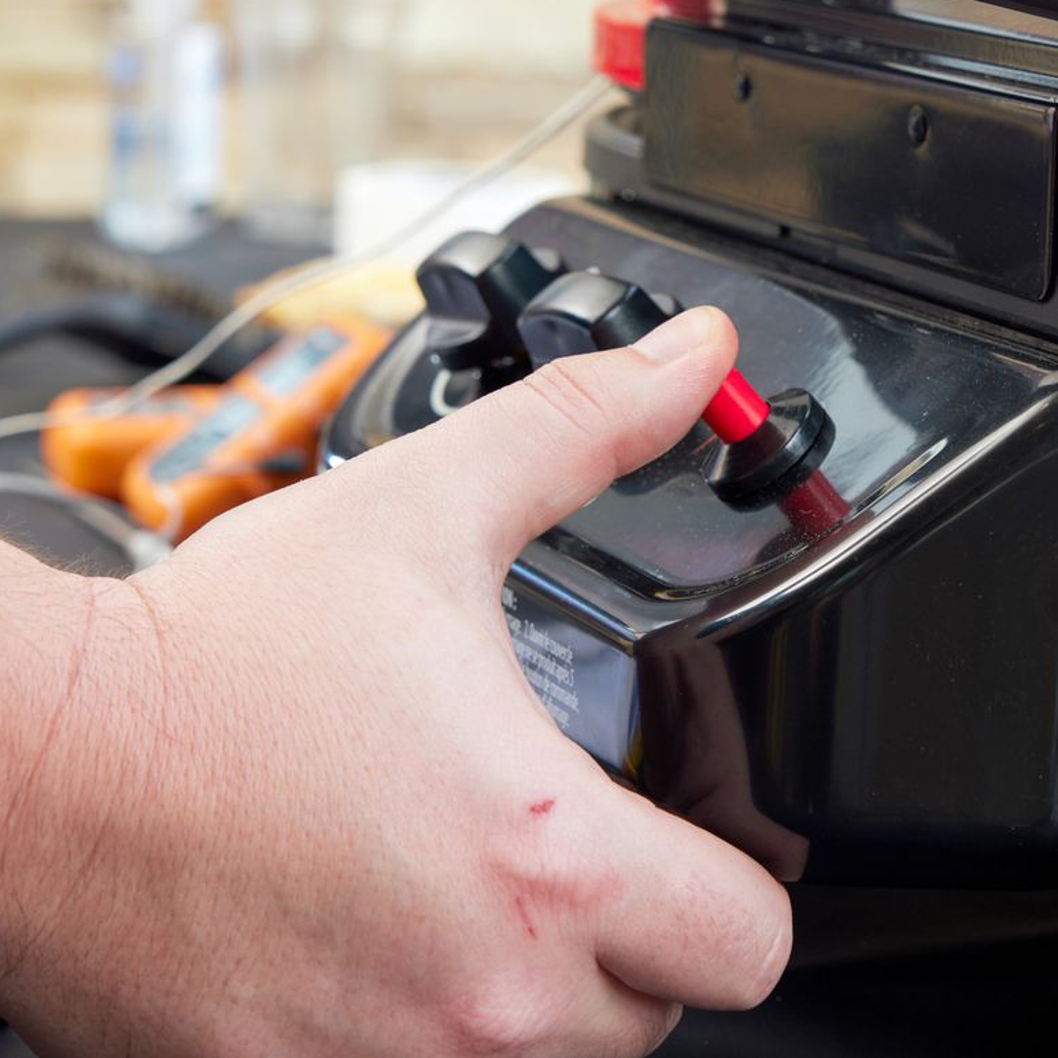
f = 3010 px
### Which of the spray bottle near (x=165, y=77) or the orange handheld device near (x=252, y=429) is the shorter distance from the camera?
orange handheld device

